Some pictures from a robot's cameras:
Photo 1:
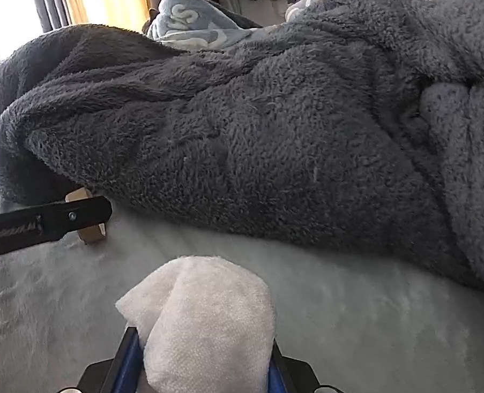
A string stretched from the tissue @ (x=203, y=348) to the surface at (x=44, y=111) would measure 246 millimetres.
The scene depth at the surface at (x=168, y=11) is 590 millimetres.
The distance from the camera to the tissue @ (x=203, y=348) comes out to 90 millimetres.
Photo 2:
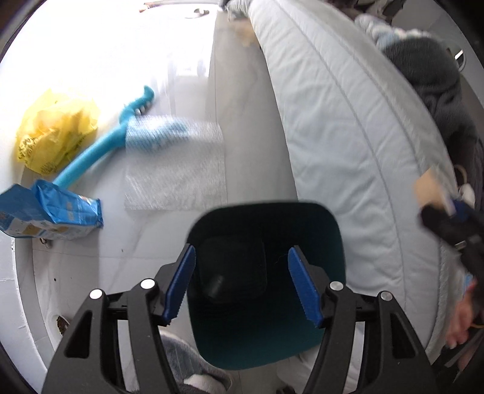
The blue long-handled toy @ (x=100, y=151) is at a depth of 417 millimetres.
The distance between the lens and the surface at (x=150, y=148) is 479 millimetres.
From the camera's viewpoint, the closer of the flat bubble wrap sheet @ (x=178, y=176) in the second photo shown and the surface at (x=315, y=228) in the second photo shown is the surface at (x=315, y=228) in the second photo shown.
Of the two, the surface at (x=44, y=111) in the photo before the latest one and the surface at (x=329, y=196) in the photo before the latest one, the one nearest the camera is the surface at (x=329, y=196) in the photo before the latest one.
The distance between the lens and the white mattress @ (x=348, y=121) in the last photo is 224 millimetres.
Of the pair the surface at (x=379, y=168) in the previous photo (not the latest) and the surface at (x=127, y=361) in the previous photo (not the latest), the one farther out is the surface at (x=379, y=168) in the previous photo (not the latest).
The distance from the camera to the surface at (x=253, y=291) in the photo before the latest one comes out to 111 millimetres.
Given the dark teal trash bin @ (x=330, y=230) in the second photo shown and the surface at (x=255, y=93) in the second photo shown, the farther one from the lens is the surface at (x=255, y=93) in the second photo shown.
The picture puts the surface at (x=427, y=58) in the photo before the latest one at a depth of 208 millimetres.
